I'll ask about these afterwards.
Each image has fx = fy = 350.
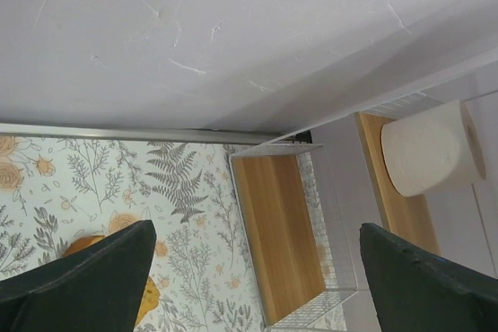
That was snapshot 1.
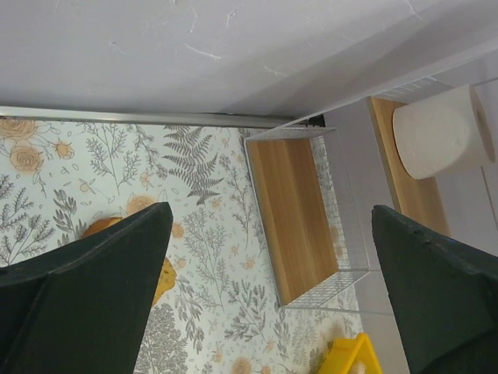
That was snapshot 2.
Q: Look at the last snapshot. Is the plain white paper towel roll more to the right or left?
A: Right.
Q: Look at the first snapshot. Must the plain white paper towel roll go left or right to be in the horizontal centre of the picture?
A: Left.
